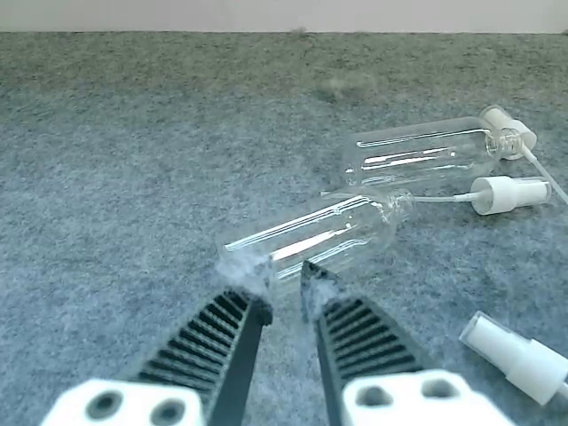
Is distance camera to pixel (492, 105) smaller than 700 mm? yes
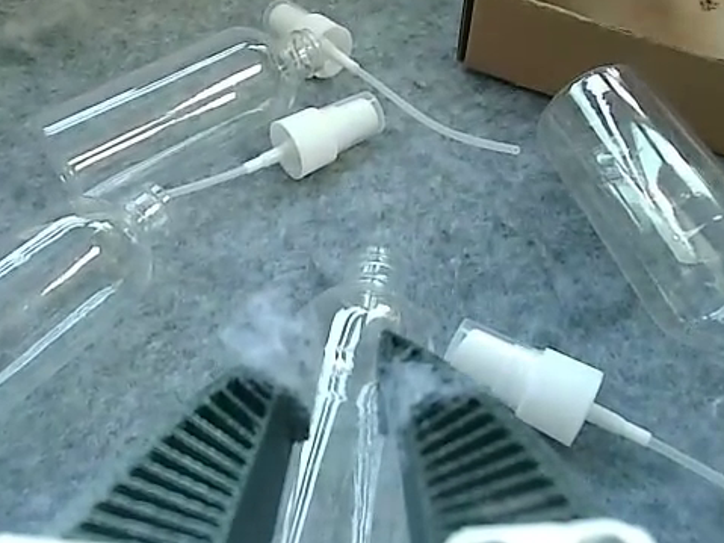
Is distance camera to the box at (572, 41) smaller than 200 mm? no
